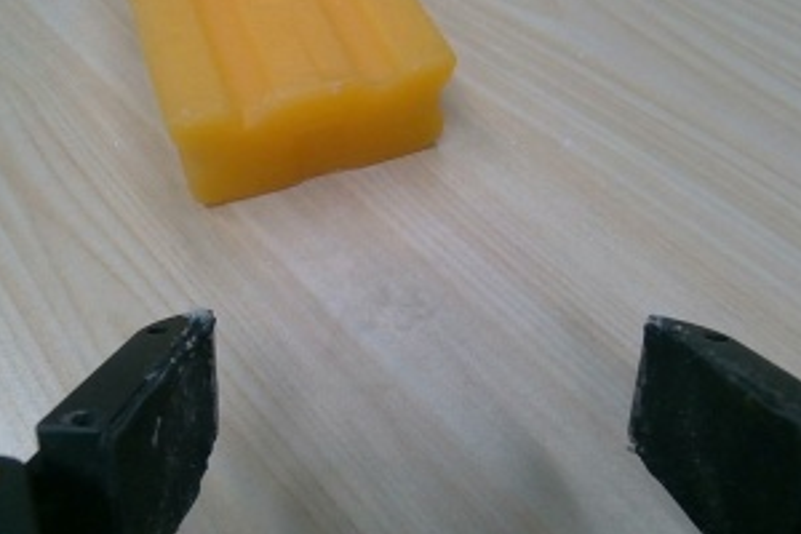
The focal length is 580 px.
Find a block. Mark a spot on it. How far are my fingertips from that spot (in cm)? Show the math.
Where the fingertips would meet: pixel (413, 346), depth ≈ 11.2 cm
Block: pixel (289, 73), depth ≈ 13.6 cm
Forward = object depth − fingertip depth = 13.6 − 11.2 = 2.4 cm
Right of the fingertips ≈ -2.7 cm
Down from the fingertips ≈ -6.2 cm
Distance = √(forward² + right² + down²) = √(2.4² + (-2.7)² + (-6.2)²) = 7.2 cm
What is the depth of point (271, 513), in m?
0.116
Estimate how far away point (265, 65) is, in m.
0.136
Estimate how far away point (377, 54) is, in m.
0.140
